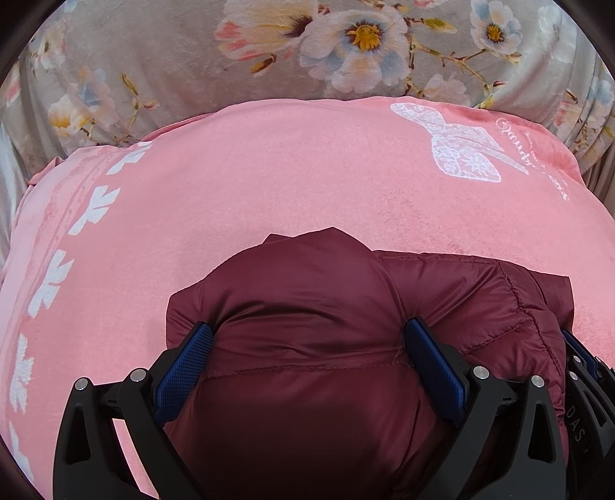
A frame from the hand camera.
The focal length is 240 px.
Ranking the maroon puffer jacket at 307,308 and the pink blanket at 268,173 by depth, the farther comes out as the pink blanket.
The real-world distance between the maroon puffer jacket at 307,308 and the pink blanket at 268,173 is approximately 8.0 inches.
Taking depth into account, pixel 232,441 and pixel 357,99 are 21.0 inches apart.
